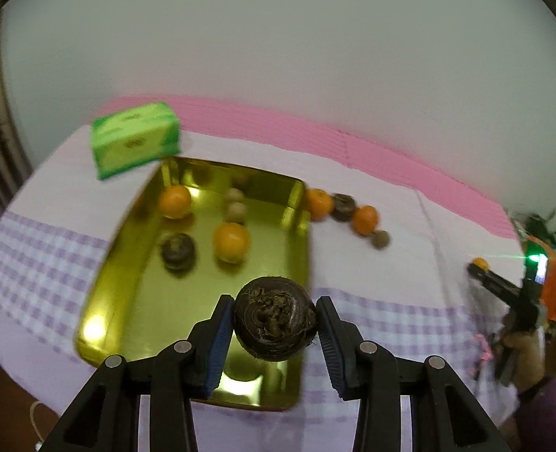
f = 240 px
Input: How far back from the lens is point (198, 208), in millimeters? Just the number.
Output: 273
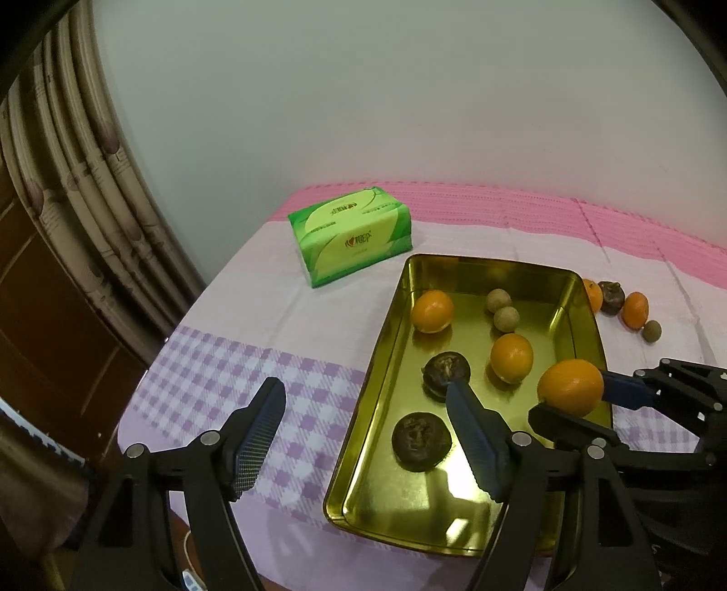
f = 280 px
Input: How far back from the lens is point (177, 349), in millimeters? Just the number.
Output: 299
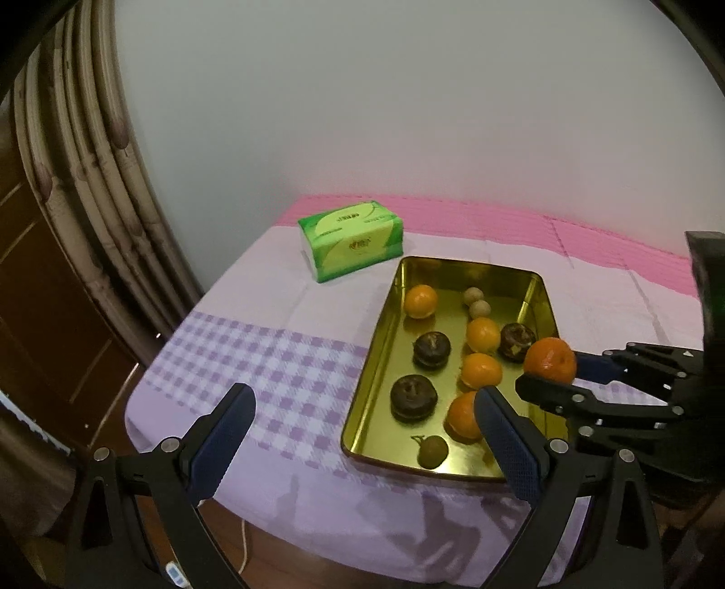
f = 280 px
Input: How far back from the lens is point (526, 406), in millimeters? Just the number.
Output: 221
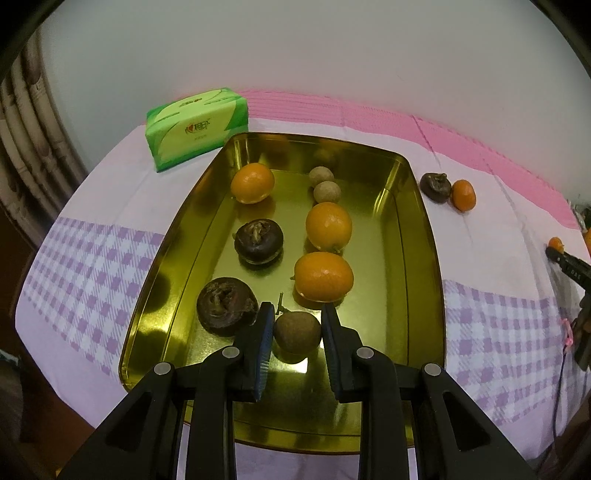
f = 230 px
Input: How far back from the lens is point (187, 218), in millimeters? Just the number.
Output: 149
